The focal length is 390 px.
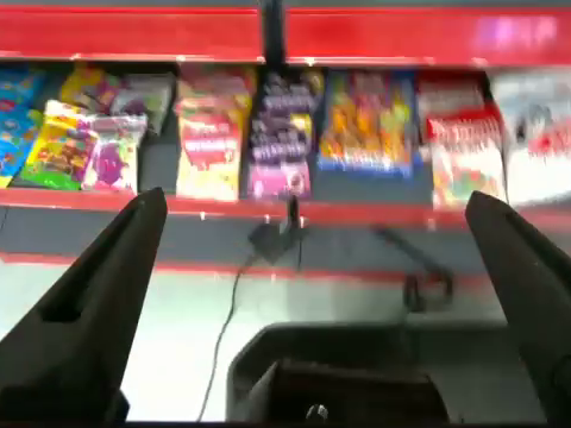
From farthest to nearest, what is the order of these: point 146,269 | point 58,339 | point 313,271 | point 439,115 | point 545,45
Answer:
1. point 313,271
2. point 439,115
3. point 545,45
4. point 146,269
5. point 58,339

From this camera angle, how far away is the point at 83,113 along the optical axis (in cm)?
72.4

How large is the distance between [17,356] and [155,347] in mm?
1166

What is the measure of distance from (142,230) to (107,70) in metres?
0.792

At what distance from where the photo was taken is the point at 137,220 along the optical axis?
0.344 ft

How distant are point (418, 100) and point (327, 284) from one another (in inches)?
24.07

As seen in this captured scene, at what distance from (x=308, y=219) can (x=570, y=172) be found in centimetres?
44.4

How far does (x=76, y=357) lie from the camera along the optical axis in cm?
7.1

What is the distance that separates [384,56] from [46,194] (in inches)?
26.66

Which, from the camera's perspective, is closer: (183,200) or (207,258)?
(183,200)

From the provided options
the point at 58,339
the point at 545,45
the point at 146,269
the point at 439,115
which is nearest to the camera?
the point at 58,339

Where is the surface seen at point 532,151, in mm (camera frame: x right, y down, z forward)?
(409, -103, 639)

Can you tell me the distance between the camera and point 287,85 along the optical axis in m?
0.722

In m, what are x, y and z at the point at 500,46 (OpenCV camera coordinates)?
(0.160, -0.124, 0.288)

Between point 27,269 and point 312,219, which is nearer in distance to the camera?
point 312,219

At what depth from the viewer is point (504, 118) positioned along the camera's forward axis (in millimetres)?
646

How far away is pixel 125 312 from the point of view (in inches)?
3.67

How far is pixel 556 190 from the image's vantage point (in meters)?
0.645

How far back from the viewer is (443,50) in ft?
0.961

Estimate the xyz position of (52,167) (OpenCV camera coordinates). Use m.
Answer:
(-0.420, -0.084, 0.707)

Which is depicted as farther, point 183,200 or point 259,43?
point 183,200

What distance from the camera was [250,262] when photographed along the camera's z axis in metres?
1.040
